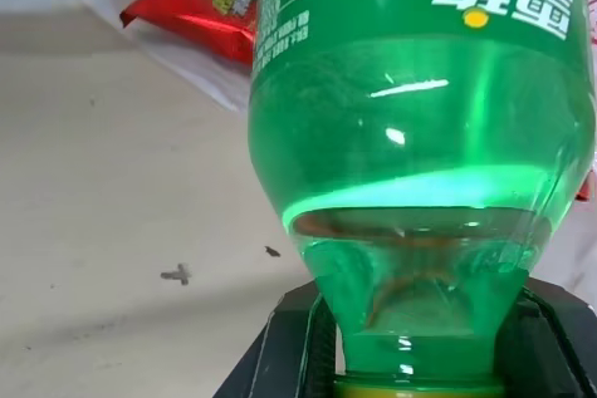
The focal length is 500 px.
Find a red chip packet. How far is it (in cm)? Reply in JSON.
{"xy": [213, 13], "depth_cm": 18.6}
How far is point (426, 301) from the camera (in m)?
0.069
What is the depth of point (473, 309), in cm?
7.0
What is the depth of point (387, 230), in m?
0.067
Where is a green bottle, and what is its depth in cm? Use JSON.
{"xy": [421, 98], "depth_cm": 6.6}
